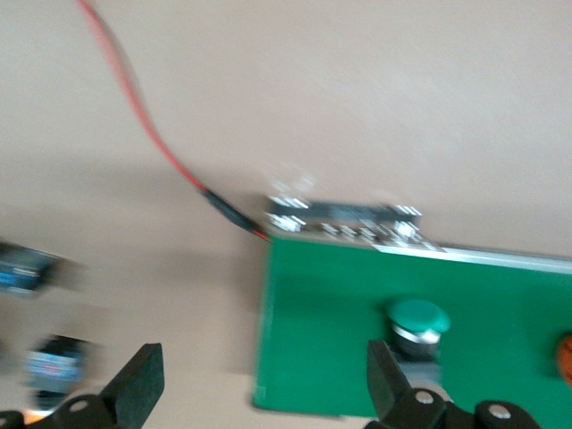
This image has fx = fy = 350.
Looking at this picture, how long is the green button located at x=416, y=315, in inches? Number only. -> 1.8
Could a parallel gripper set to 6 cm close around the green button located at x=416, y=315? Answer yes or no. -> Yes
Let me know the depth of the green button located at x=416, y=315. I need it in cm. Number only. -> 26.1
